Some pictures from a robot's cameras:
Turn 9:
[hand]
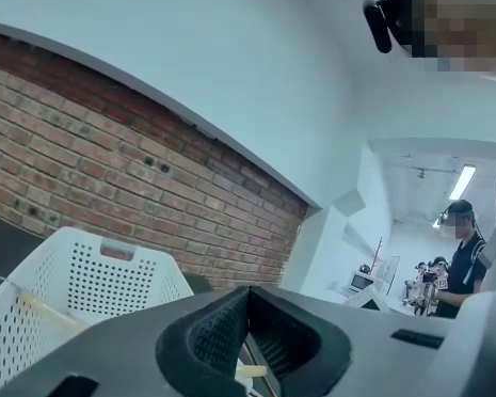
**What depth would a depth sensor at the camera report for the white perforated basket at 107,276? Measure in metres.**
About 0.271 m from the camera.

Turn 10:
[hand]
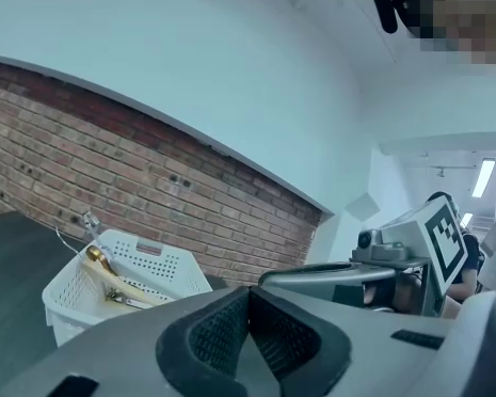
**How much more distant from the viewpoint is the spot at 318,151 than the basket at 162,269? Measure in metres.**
Something like 0.623 m.

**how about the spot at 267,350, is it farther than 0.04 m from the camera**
yes

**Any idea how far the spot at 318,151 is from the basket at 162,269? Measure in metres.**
Around 1.125 m, point to point.

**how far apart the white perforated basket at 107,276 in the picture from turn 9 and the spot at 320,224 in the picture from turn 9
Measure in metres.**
About 1.239 m apart.

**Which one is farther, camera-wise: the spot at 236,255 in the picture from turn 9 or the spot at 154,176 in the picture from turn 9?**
The farther one is the spot at 236,255 in the picture from turn 9.

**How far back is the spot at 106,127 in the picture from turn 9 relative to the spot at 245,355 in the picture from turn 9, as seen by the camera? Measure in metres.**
0.137 m behind.

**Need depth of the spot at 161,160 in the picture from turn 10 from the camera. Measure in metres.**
I'd say 0.725 m.

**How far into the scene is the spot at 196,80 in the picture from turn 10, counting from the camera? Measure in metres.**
0.656 m.

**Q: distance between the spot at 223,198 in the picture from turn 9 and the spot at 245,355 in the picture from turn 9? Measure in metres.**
Around 0.668 m.

